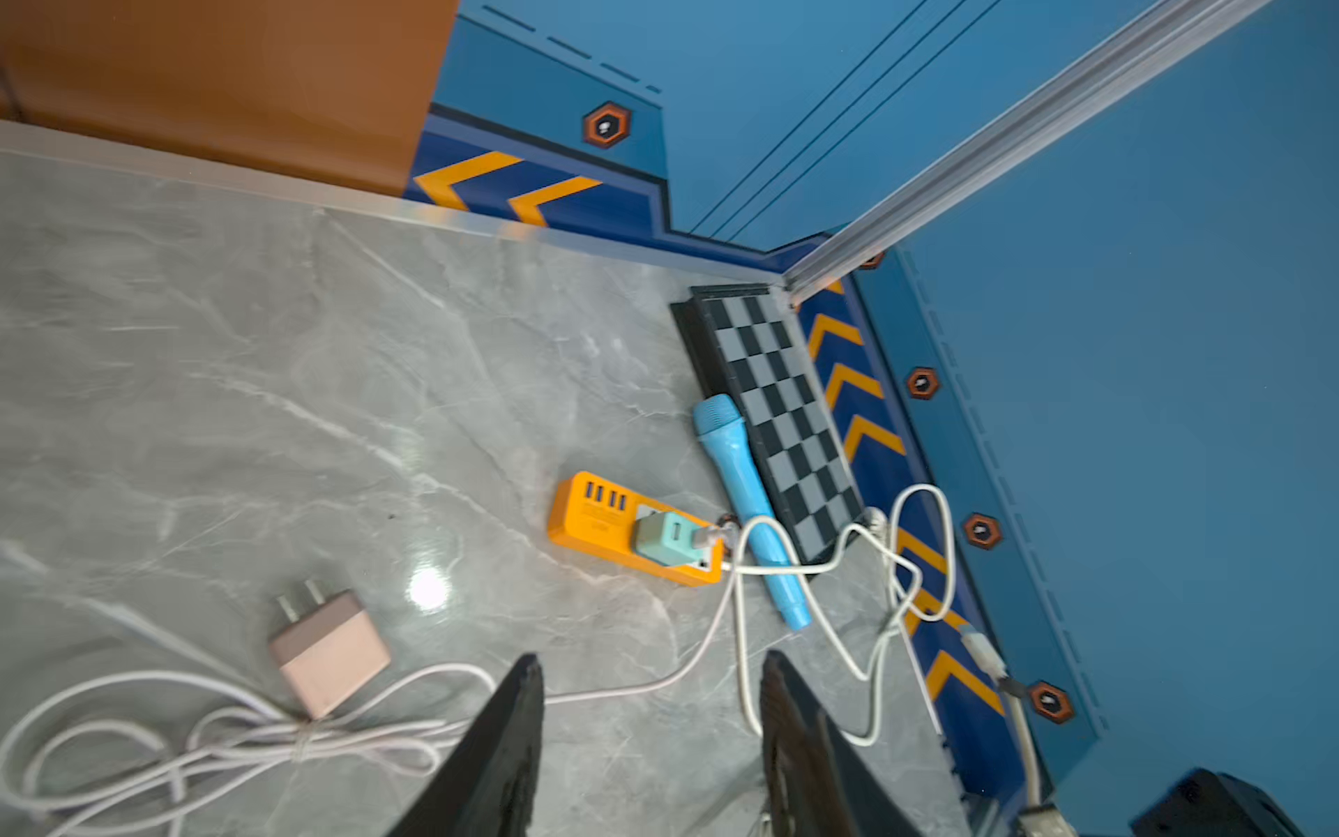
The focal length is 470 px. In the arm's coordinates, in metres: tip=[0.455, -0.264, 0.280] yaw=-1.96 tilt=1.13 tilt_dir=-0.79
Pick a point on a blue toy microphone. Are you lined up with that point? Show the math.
Blue toy microphone: at (718, 420)
Where the gripper would land if it went straight down: (370, 690)
Error right in the image ≈ 0.243 m
Error up in the image ≈ 0.220 m
Image right, in the arm's axes = (cos(yaw), sin(yaw)) = (cos(-1.96), sin(-1.96)) = (-0.379, -0.925)
Image up, in the arm's axes = (-sin(yaw), cos(yaw)) = (0.925, -0.379)
Move = error right × image right + error up × image up = 0.243 × (-0.379, -0.925) + 0.220 × (0.925, -0.379) = (0.111, -0.308) m
New position = tip + move = (0.455, -0.264) + (0.111, -0.308) = (0.566, -0.572) m
Length of the move = √(0.111² + (-0.308)²) = 0.327 m
Lined up (within 0.02 m)? 0.327 ≥ 0.02, so no
